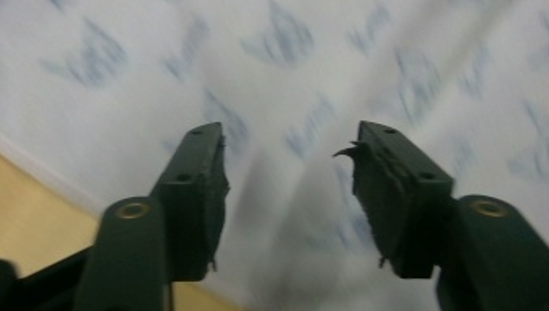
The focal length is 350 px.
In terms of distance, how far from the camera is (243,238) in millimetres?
155

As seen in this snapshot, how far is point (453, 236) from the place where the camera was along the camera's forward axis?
0.242ft

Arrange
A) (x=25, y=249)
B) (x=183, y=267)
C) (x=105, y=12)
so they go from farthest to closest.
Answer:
(x=105, y=12) → (x=25, y=249) → (x=183, y=267)

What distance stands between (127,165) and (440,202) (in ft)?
0.41

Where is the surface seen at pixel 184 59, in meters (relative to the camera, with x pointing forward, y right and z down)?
(0.170, -0.044, -0.047)

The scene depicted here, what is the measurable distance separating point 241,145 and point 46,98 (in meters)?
0.09

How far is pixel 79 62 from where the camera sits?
163 mm

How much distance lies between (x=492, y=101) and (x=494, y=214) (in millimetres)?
132

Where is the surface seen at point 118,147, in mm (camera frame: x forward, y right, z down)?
(155, -70, -4)

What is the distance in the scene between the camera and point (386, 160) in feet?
0.30

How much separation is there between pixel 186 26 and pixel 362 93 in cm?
9.3

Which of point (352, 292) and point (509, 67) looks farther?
point (509, 67)

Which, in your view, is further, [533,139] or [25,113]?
[533,139]

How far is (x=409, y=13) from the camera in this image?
0.620 feet

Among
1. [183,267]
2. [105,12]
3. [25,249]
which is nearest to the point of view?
[183,267]

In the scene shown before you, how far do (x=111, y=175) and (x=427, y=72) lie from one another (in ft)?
0.53

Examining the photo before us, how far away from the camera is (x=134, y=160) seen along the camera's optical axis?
0.508 feet

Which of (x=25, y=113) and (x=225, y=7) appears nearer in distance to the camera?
(x=25, y=113)

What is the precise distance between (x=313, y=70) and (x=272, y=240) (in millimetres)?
85

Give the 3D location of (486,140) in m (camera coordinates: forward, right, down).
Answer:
(0.175, 0.104, -0.007)

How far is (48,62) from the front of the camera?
0.16 meters

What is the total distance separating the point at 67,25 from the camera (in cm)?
16.7

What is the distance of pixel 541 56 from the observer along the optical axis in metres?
0.19
